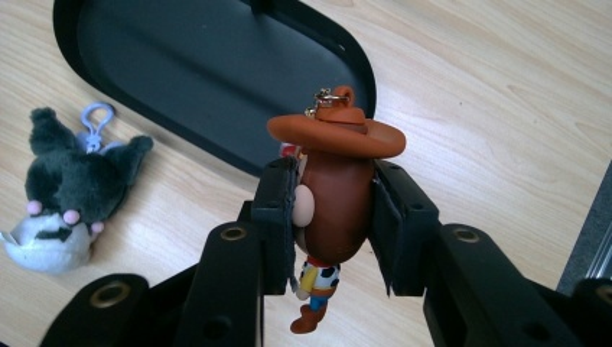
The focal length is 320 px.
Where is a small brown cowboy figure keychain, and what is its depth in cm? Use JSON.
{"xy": [341, 140], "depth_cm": 8.1}
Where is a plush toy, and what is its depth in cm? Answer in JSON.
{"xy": [81, 172], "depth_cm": 24.2}
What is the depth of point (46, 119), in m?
0.253
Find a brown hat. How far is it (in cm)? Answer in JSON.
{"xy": [322, 133], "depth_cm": 8.1}
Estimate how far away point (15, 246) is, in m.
0.227
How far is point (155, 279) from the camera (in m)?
0.279
